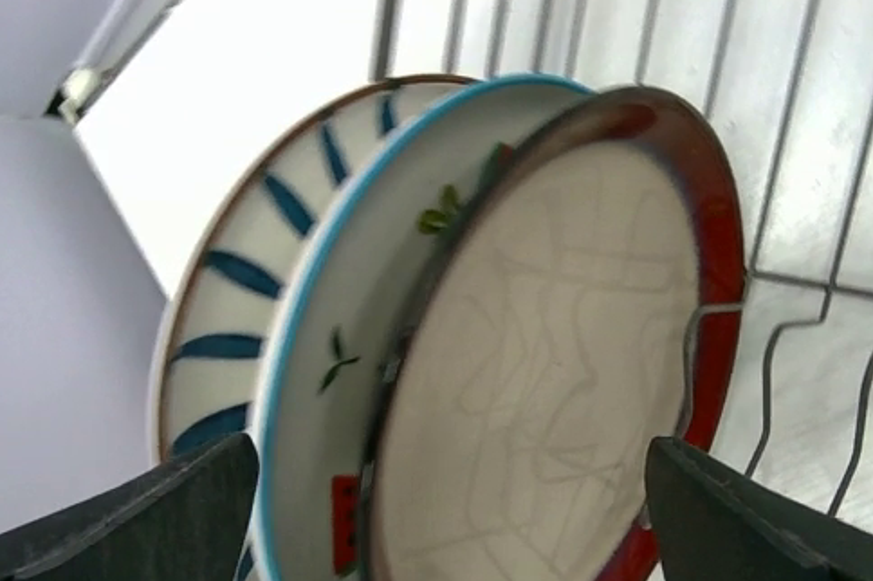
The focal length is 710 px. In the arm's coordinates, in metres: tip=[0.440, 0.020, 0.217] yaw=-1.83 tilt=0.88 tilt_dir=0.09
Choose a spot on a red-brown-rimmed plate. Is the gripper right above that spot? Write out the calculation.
Red-brown-rimmed plate: pixel (536, 415)
Spot straight below the gripper: (558, 406)
Gap right in the image: about -0.005 m
Gap up in the image: about -0.002 m
Image right, in the arm's axes = (cos(yaw), sin(yaw)) = (cos(-1.83), sin(-1.83)) = (-0.256, -0.967)
Image up, in the arm's axes = (-sin(yaw), cos(yaw)) = (0.967, -0.256)
Move = gap right * image right + gap up * image up = -0.005 * (-0.256, -0.967) + (-0.002) * (0.967, -0.256) = (-0.001, 0.005) m
Goal = tip + move = (0.440, 0.020) + (-0.001, 0.005) = (0.439, 0.025) m
Length of the move = sqrt((-0.001)^2 + 0.005^2) = 0.005 m
Lined up (within 0.02 m)? 0.005 < 0.02, so yes
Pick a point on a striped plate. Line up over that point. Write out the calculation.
Striped plate: pixel (222, 314)
Spot straight below the gripper: (558, 406)
Gap right in the image: about -0.076 m
Gap up in the image: about 0.029 m
Image right, in the arm's axes = (cos(yaw), sin(yaw)) = (cos(-1.83), sin(-1.83)) = (-0.256, -0.967)
Image up, in the arm's axes = (-sin(yaw), cos(yaw)) = (0.967, -0.256)
Move = gap right * image right + gap up * image up = -0.076 * (-0.256, -0.967) + 0.029 * (0.967, -0.256) = (0.047, 0.066) m
Goal = tip + move = (0.440, 0.020) + (0.047, 0.066) = (0.487, 0.086) m
Length of the move = sqrt(0.047^2 + 0.066^2) = 0.081 m
Lined up before the move (within 0.02 m)? 0.081 >= 0.02, so no
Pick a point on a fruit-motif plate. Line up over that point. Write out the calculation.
Fruit-motif plate: pixel (330, 415)
Spot straight below the gripper: (558, 406)
Gap right in the image: about -0.045 m
Gap up in the image: about 0.003 m
Image right, in the arm's axes = (cos(yaw), sin(yaw)) = (cos(-1.83), sin(-1.83)) = (-0.256, -0.967)
Image up, in the arm's axes = (-sin(yaw), cos(yaw)) = (0.967, -0.256)
Move = gap right * image right + gap up * image up = -0.045 * (-0.256, -0.967) + 0.003 * (0.967, -0.256) = (0.014, 0.043) m
Goal = tip + move = (0.440, 0.020) + (0.014, 0.043) = (0.454, 0.063) m
Length of the move = sqrt(0.014^2 + 0.043^2) = 0.045 m
Lined up before the move (within 0.02 m)? 0.045 >= 0.02, so no
